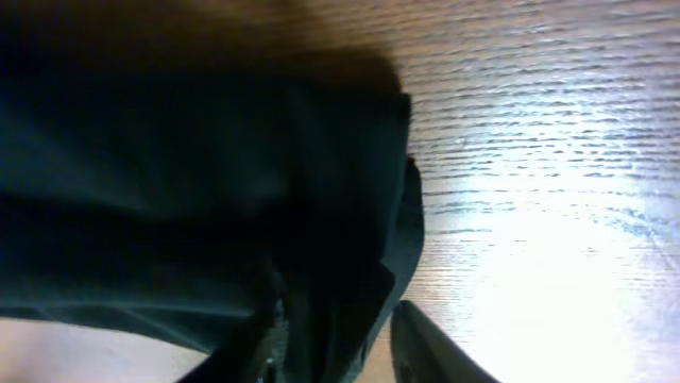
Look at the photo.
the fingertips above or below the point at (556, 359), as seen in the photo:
above
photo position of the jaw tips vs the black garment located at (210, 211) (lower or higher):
lower
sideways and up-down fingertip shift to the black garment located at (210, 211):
4.3 centimetres to the left; 1.6 centimetres up
